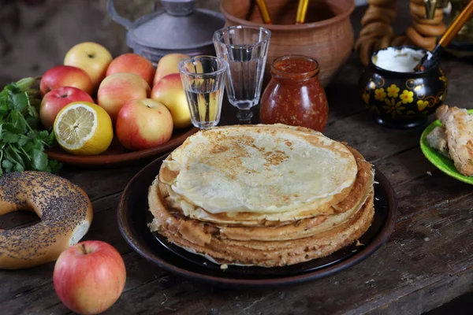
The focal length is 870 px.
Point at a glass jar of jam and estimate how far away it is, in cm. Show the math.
Location: (295, 94)
Opposite edges: (288, 56), (302, 126)
Apparent span = sqrt((302 - 288)**2 + (126 - 56)**2) = 71 px
Real span ~ 9.0 cm
Depth = focal length * real span / apparent span = 870 * 9.0 / 71 = 110.3 cm
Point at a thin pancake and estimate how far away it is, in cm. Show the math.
Location: (260, 248)
Opposite edges: (150, 227), (364, 232)
Apparent span = sqrt((364 - 150)**2 + (232 - 227)**2) = 214 px
Real span ~ 21.9 cm
Depth = focal length * real span / apparent span = 870 * 21.9 / 214 = 89.0 cm
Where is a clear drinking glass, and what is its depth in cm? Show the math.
Location: (243, 64)
Opposite edges: (241, 25), (246, 121)
Apparent span = sqrt((246 - 241)**2 + (121 - 25)**2) = 96 px
Real span ~ 12.6 cm
Depth = focal length * real span / apparent span = 870 * 12.6 / 96 = 114.2 cm
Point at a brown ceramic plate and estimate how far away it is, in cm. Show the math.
Location: (243, 274)
Opposite edges: (123, 234), (376, 248)
Apparent span = sqrt((376 - 123)**2 + (248 - 234)**2) = 253 px
Real span ~ 26.1 cm
Depth = focal length * real span / apparent span = 870 * 26.1 / 253 = 89.8 cm
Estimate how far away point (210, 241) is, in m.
0.884
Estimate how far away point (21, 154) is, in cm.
105.7
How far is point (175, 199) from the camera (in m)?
0.916
